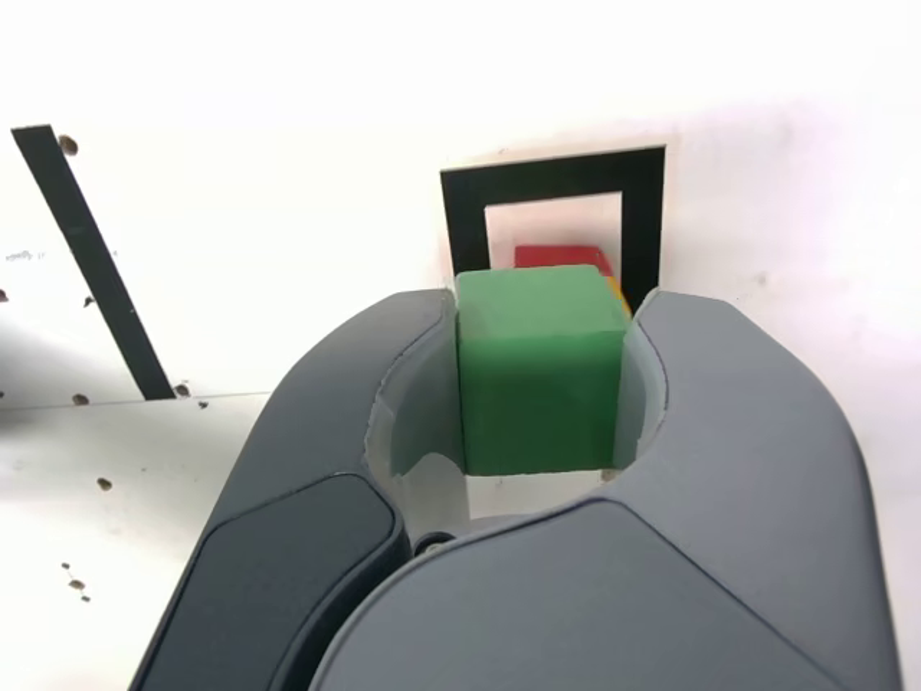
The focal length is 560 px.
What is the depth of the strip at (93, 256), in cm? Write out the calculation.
Physical size ≈ 14.8 cm
Opposite edges: (30, 129), (164, 398)
Apparent size = √((164 - 30)² + (398 - 129)²) = 301 px
Depth = focal length × physical size / apparent size = 560 × 14.8 / 301 = 27.5 cm
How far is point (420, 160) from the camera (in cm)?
24.7
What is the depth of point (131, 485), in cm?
36.0
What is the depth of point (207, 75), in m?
0.236
